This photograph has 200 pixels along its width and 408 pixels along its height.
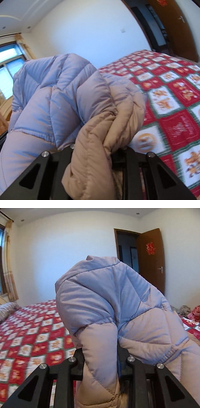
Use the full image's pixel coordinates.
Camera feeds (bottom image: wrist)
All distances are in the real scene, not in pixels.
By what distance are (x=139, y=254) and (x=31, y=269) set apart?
2.781m

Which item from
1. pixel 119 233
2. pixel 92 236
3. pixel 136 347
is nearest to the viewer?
pixel 136 347

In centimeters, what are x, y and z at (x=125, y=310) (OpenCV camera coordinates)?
(3.4, 0.3, 12.8)

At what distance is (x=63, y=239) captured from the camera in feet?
5.486

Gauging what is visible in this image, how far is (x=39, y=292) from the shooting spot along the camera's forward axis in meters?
1.864

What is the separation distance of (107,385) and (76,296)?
3.84 inches

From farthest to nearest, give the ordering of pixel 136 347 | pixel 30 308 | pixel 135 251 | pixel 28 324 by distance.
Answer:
pixel 135 251
pixel 30 308
pixel 28 324
pixel 136 347

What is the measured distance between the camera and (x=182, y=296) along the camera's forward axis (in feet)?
4.864

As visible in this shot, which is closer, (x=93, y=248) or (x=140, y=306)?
(x=140, y=306)

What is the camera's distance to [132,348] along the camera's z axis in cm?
10.1

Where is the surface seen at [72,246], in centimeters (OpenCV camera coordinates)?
(-60.9, -136.0, 180.4)

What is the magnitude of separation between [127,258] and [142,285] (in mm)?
4391

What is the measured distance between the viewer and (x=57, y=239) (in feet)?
5.360

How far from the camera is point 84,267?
0.382 feet

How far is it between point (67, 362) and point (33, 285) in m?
2.289

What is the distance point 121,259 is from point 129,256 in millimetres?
445

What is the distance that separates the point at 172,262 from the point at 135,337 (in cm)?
233.3

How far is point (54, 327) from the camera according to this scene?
56.1 cm

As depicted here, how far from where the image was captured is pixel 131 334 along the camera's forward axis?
113 mm

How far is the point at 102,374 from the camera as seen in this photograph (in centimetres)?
7.0

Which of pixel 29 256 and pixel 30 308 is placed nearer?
pixel 30 308

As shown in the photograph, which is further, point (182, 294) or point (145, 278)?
point (145, 278)

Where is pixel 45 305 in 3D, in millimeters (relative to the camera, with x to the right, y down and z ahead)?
(-665, -37, 1060)
